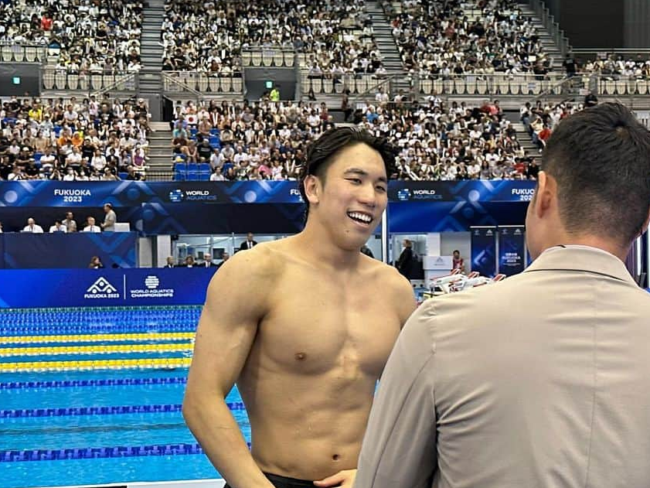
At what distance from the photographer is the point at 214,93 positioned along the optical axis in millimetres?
24486

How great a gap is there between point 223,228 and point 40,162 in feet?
13.8

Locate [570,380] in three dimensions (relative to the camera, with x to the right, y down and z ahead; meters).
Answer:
(0.33, 0.18, 1.20)

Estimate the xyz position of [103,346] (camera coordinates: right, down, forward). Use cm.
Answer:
(-292, 136, 1207)

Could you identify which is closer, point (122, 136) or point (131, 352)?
point (131, 352)

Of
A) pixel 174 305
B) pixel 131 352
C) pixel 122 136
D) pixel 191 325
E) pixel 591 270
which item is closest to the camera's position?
pixel 591 270

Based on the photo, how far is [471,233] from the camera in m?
21.7

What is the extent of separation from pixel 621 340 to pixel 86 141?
20329mm

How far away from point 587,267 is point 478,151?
20.9 m

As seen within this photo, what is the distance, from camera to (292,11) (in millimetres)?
29275

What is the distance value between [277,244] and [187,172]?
1813 centimetres

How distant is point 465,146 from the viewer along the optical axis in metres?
21.9

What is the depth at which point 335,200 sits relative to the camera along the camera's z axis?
2202 mm

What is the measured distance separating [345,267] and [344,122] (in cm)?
2152

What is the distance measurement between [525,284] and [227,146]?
65.8ft

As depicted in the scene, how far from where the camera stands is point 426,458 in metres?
1.26

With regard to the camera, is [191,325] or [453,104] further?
[453,104]

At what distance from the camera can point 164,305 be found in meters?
17.3

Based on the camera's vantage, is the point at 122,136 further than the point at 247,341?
Yes

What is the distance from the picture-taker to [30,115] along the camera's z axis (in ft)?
70.0

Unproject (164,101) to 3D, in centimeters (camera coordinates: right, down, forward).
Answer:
(-418, -370, 2382)

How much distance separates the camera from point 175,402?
8.67m

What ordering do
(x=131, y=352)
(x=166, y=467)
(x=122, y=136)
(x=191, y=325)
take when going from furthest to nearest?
(x=122, y=136)
(x=191, y=325)
(x=131, y=352)
(x=166, y=467)
